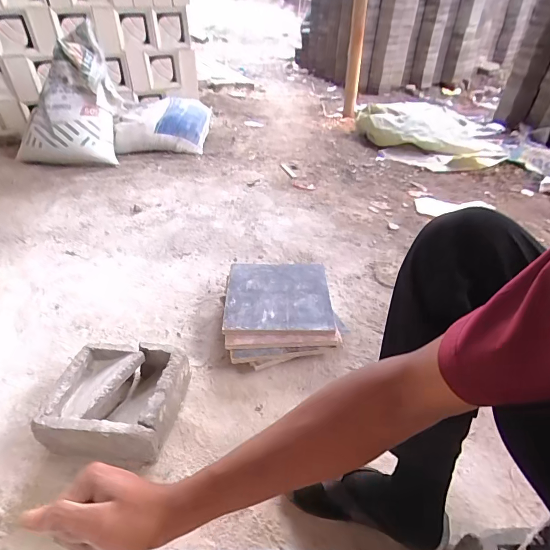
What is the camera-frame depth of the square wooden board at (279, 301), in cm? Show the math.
Edge pixels: (225, 298), (330, 297)
Physical size across the line of sight ≈ 25.4 cm
Size in the image = √((330 - 225)² + (298 - 297)²) = 105 px
Focal length ≈ 370 px
Distance from the camera = focal length · physical size / size in the image = 370 · 25.4 / 105 = 89.5 cm
